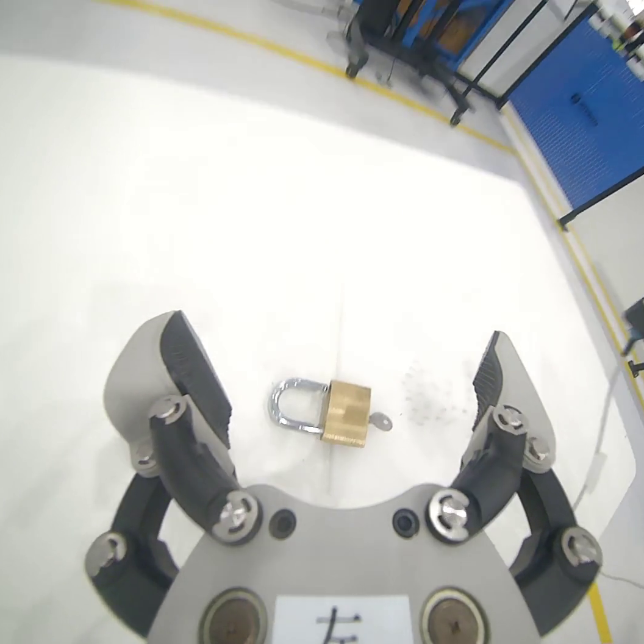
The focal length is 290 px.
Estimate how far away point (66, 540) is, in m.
0.13
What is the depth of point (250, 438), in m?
0.19
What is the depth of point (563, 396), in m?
0.41
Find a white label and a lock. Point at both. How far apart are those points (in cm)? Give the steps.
White label: at (303, 620), depth ~ 4.6 cm
Lock: at (343, 423), depth ~ 20.8 cm
Offset across the image ~ 2.3 cm
Depth offset = 20.8 - 4.6 = 16.2 cm
Straight-line distance = sqrt(offset across the image**2 + depth offset**2) = sqrt(2.3**2 + 16.2**2) = 16.4 cm
